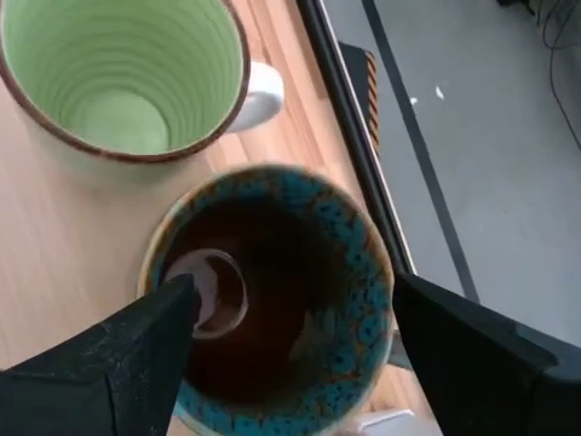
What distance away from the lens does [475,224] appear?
1810 mm

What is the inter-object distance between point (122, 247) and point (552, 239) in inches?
90.79

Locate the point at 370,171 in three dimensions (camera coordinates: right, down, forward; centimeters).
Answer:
(9.6, -5.6, 48.3)

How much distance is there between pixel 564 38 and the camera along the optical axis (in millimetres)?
2302

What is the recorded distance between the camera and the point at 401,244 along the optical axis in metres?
0.488

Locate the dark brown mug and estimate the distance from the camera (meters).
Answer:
[268,297], 0.226 meters

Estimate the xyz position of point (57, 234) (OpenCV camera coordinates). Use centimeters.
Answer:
(-12.8, 0.9, 20.7)

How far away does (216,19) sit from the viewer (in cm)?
15.7

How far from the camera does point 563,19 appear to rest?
232.9 cm

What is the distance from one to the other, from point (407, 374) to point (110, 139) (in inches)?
16.72

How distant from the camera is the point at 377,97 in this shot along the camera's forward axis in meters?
1.668

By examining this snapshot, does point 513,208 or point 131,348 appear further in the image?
point 513,208

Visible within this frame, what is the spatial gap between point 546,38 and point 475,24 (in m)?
0.533

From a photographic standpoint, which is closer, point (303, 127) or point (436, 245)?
point (303, 127)

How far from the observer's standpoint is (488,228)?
1.848 meters

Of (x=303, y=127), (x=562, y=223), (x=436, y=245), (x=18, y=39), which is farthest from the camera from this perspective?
(x=562, y=223)

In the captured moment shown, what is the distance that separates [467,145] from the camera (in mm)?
1868

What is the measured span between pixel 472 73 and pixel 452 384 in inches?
86.22
